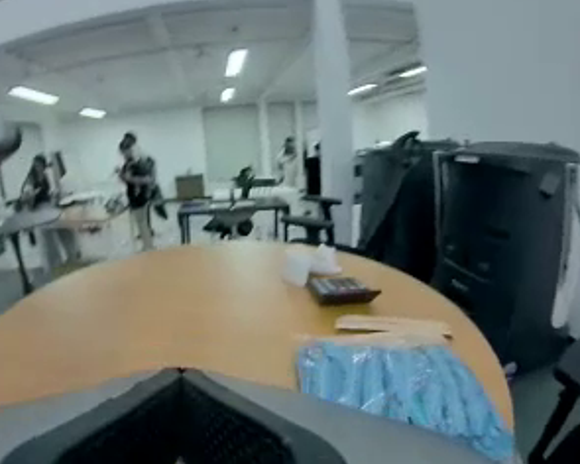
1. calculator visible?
Yes.
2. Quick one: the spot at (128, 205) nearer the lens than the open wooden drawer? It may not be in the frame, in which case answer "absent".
absent
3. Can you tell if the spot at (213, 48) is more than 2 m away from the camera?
Yes.
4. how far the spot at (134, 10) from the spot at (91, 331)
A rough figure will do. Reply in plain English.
The actual distance between the spot at (134, 10) and the spot at (91, 331) is close to 2.4 m.
